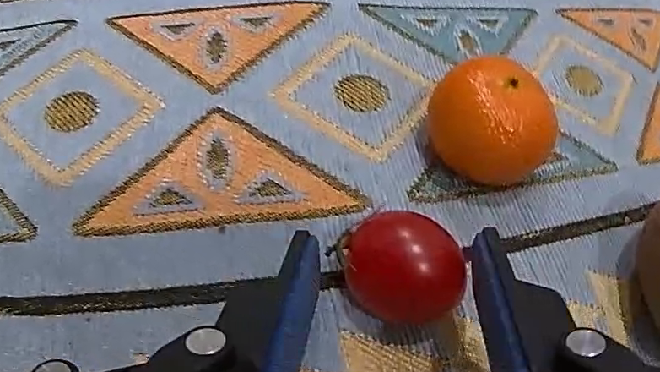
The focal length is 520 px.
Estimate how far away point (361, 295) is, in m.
0.12
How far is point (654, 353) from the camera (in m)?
0.14
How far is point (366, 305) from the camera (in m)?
0.12
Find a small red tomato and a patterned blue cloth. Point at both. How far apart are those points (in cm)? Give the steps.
Small red tomato: at (406, 279), depth ≈ 11.8 cm
Patterned blue cloth: at (56, 336), depth ≈ 10.3 cm
Gap in the image plane ≈ 9.0 cm
Depth gap = 11.8 − 10.3 = 1.5 cm
Total distance = √(gap in the image plane² + depth gap²) = √(9.0² + 1.5²) = 9.1 cm
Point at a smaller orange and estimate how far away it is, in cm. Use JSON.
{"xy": [492, 121], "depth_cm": 15.2}
